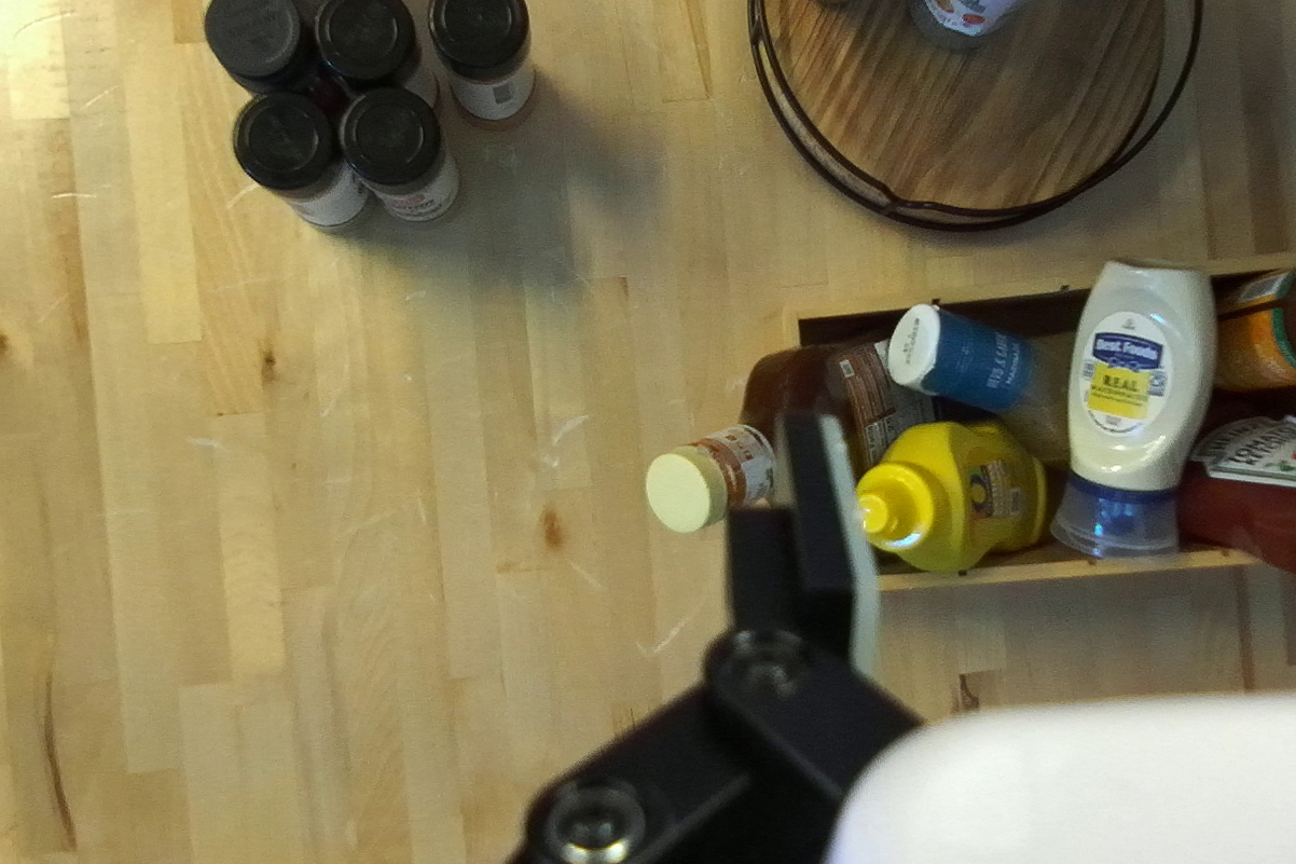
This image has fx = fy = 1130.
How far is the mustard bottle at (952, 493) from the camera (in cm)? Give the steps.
True size ≈ 7.0 cm
Edge pixels: (951, 421), (955, 570)
Apparent size = √((955 − 951)² + (570 − 421)²) = 149 px
Distance = focal length × true size ÷ apparent size = 1130 × 7.0 ÷ 149 = 53.1 cm
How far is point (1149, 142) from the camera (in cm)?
65.4
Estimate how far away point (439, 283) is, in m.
0.612
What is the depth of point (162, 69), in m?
0.597
